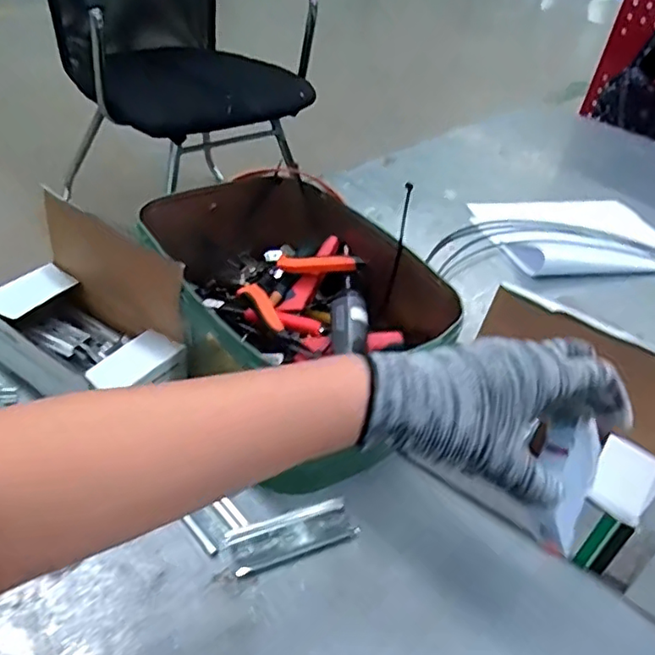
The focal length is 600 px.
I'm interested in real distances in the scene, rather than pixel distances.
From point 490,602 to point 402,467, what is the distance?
0.133 metres

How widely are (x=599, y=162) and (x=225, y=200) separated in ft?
2.791

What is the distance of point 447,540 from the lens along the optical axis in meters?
0.510

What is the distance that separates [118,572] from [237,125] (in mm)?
1053

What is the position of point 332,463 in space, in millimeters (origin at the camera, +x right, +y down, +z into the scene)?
(4, 122, 538)

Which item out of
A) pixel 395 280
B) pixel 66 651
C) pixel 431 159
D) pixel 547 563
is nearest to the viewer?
pixel 66 651

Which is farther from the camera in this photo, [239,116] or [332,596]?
[239,116]

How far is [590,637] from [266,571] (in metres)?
0.255

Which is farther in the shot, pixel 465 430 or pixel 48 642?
pixel 48 642

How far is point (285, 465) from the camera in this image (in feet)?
1.031

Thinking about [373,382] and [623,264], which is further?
[623,264]

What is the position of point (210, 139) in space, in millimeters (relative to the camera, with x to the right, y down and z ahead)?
(-251, -404, 1285)

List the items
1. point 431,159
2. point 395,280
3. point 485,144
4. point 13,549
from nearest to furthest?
1. point 13,549
2. point 395,280
3. point 431,159
4. point 485,144

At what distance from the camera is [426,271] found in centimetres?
58.0

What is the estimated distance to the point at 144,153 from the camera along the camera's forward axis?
5.440ft

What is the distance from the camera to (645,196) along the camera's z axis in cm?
106.7

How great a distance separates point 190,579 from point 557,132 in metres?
1.213

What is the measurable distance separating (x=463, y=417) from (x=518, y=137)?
43.57 inches

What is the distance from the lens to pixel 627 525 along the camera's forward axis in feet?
1.488

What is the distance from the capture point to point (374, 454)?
0.558 m

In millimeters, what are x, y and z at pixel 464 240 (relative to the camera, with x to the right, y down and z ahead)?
(199, -126, 873)

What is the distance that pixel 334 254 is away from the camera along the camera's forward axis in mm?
630

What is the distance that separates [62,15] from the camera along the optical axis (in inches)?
48.71
